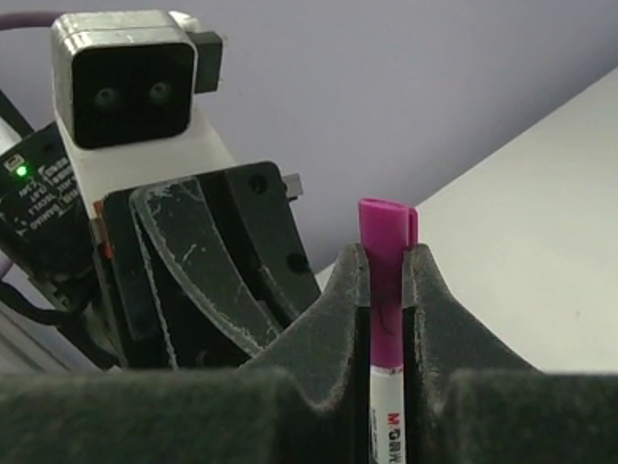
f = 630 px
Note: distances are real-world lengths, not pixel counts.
- Point (194,275) is how far from point (572,290)?
- 396 mm
- Estimate depth: point (374,8).
- 678 mm
- distance from camera to point (572,290)?
- 501 mm
